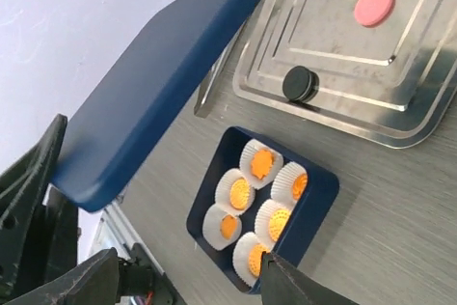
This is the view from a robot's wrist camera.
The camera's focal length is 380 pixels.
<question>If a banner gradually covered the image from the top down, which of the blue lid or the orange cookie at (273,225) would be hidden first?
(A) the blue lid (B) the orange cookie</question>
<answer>(A) the blue lid</answer>
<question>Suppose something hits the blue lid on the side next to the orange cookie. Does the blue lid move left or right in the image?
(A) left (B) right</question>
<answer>(A) left</answer>
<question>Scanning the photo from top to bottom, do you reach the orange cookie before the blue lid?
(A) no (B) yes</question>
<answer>(A) no</answer>
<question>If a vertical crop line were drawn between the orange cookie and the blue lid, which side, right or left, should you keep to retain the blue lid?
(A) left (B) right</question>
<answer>(A) left</answer>
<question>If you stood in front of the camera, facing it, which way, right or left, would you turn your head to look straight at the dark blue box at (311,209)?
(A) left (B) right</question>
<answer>(A) left</answer>
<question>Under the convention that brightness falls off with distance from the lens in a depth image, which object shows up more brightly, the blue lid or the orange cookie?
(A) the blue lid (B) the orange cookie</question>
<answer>(A) the blue lid</answer>
